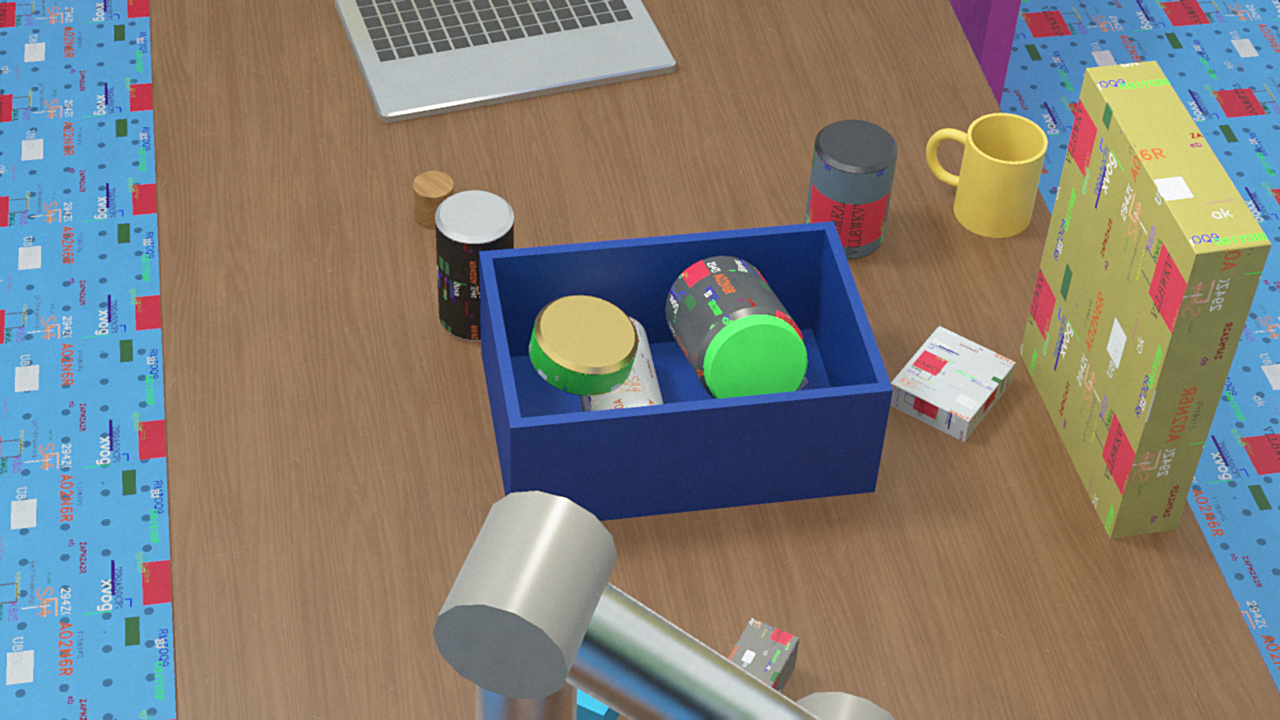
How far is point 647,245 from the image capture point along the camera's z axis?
1.771 m

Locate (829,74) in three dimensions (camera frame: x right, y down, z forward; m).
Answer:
(0.190, -0.286, 2.140)

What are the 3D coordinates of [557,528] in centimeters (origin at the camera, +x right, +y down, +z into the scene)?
(-4.5, 9.2, 116.6)

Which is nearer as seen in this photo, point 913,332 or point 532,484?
point 532,484

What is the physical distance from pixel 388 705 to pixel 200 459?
29.5 centimetres

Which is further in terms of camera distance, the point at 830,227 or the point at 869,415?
the point at 830,227

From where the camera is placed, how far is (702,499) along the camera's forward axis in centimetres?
171.7

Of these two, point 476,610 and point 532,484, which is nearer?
point 476,610

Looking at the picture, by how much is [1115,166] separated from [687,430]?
383 mm

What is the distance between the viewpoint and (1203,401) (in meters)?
1.621

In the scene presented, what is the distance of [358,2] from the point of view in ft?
7.127

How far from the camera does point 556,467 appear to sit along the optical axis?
1.660m

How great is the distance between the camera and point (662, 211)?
1.983 metres

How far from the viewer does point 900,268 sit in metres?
1.941

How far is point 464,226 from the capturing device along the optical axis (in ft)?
5.824

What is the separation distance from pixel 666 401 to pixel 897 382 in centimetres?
19.6

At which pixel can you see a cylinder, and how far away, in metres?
(430,196), 1.926 metres

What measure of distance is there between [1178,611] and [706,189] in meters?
0.608
